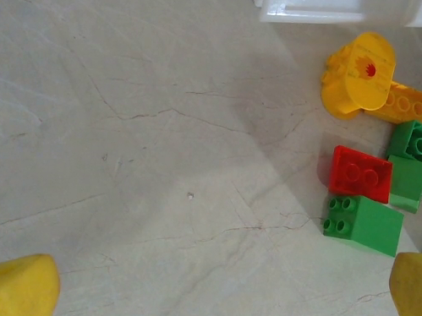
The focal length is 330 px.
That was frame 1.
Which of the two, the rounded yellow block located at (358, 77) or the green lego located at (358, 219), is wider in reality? The rounded yellow block.
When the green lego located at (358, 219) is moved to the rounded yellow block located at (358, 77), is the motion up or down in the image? Up.
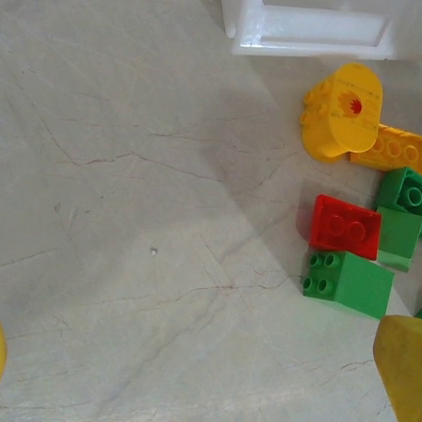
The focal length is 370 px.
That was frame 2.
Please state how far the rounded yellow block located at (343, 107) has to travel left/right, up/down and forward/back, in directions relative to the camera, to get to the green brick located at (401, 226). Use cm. 4.2 cm right, 7.8 cm down, 0.7 cm forward.
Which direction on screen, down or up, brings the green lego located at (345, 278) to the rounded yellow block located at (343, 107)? Up.
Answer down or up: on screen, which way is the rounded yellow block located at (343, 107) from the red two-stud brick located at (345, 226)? Up.
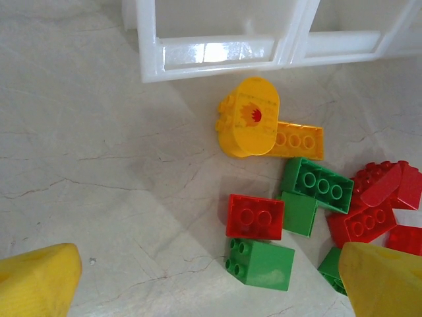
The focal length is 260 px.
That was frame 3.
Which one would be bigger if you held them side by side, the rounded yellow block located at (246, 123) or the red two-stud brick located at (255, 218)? The rounded yellow block.
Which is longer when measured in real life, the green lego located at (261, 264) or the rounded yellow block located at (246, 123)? The rounded yellow block.
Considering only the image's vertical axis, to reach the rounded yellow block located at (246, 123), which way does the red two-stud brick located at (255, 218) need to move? Up.
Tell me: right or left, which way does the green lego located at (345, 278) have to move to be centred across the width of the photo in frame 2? Left.
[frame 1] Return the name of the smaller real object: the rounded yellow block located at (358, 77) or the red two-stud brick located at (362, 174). The red two-stud brick.
